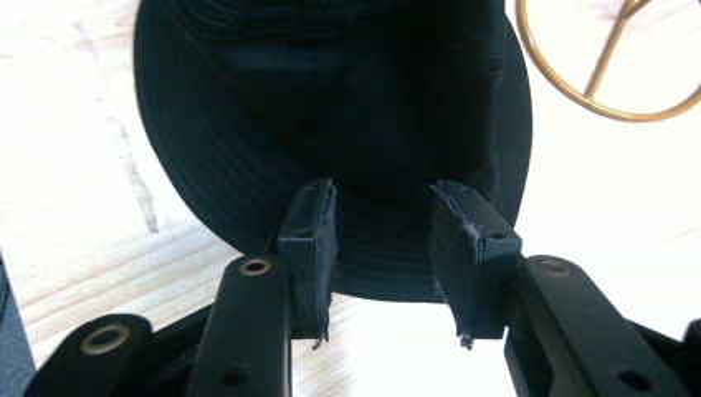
> Which is farther from the spot the photo was taken from, the point at (582,100) or the point at (222,371)?
the point at (582,100)
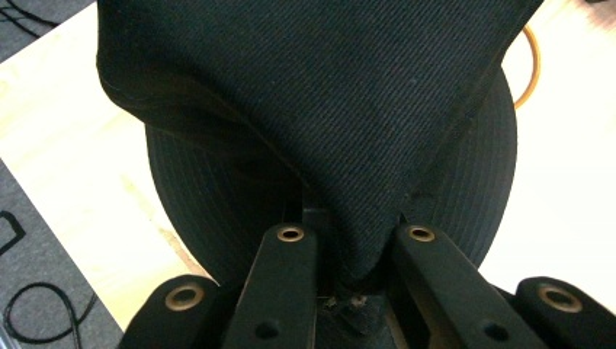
> Which is farther from the spot the photo was taken from, the point at (106,122) or the point at (349,258)?
the point at (106,122)
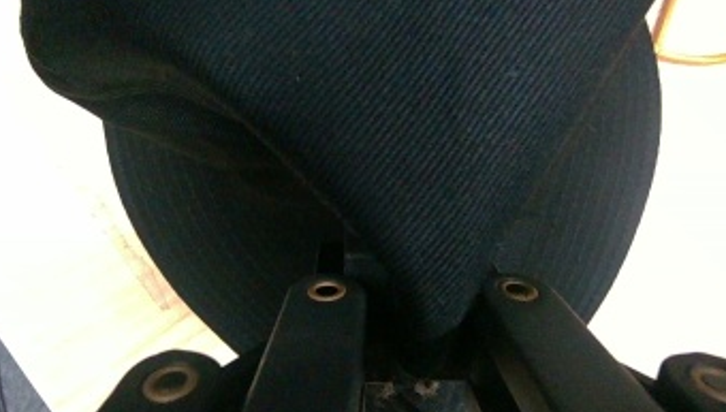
> Which is farther from the spot the photo was taken from, the point at (692,165) or the point at (569,39)?
the point at (692,165)
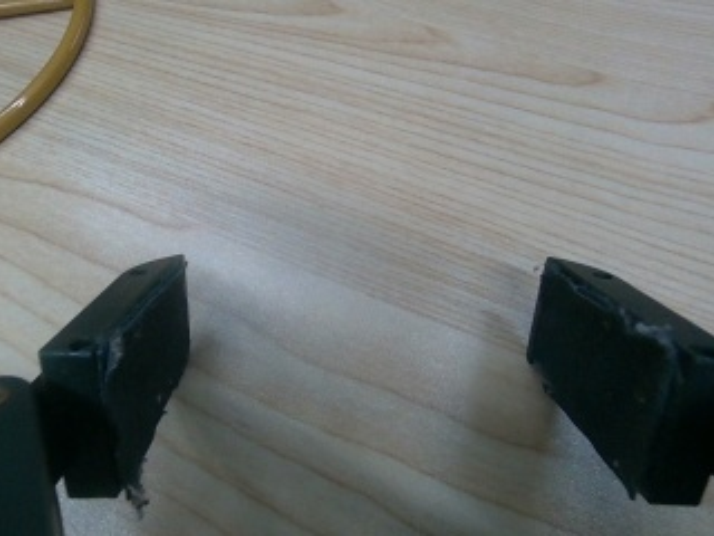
> Which is farther from the spot the photo was taken from, the point at (380,441) or the point at (420,110)?
the point at (420,110)
